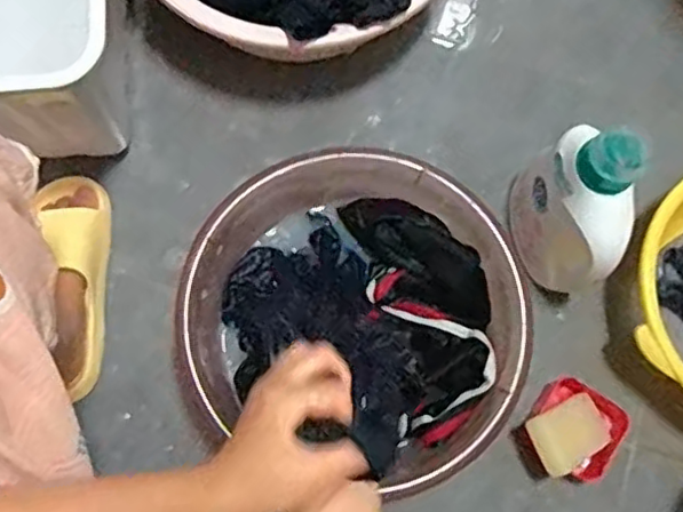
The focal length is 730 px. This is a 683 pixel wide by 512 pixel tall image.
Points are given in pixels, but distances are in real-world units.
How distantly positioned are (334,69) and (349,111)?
2.23 inches

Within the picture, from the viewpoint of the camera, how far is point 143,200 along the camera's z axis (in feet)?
2.743

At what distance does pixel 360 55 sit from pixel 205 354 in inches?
16.30

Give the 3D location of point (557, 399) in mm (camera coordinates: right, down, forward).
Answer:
(228, 151, 785)

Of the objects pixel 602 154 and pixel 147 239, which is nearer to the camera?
pixel 602 154

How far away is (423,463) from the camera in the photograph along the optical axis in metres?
0.710

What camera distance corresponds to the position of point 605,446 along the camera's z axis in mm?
780

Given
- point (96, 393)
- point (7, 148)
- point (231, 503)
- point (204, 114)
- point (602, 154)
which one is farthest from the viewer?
point (204, 114)

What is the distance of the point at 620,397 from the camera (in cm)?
82.2

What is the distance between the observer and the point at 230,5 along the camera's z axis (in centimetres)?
73.5

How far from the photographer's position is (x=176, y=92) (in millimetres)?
856

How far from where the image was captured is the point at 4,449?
1.420 ft

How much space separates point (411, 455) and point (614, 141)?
347mm

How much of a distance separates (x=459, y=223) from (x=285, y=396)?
0.369 m

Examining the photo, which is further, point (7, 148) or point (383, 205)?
point (383, 205)

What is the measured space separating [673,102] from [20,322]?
760 mm

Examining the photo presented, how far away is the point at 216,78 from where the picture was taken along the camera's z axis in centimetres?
86.5

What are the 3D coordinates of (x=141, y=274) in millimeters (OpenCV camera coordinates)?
(-226, 21, 817)

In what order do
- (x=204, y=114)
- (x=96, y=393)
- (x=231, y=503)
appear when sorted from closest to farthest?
(x=231, y=503) < (x=96, y=393) < (x=204, y=114)

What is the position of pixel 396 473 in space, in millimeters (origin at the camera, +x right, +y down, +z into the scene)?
(53, 210, 712)

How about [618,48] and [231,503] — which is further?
[618,48]

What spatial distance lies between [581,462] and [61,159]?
0.655m

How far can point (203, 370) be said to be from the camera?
0.752 meters
